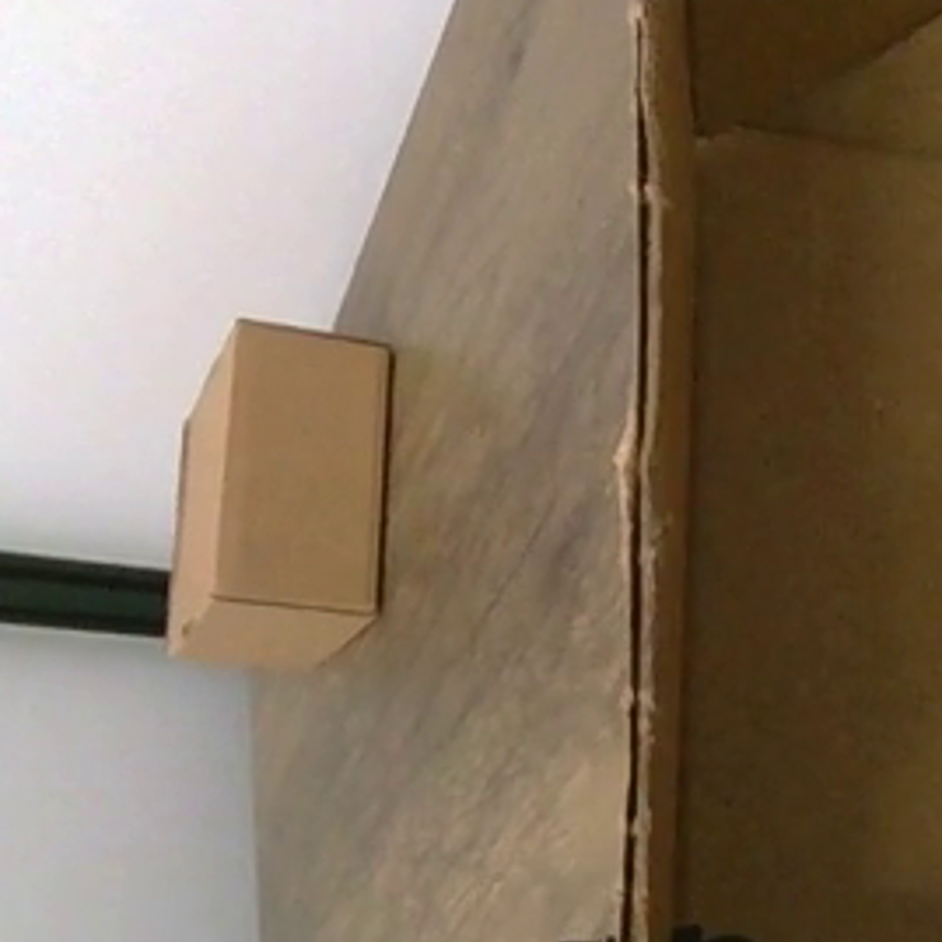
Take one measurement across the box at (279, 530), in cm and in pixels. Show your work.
Real size ≈ 13.8 cm
Edges: (267, 668), (297, 329)
Size in the image = sqrt((297 - 267)^2 + (668 - 329)^2) = 340 px
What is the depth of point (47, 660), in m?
0.750
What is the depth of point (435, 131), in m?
0.541
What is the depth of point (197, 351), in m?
0.683
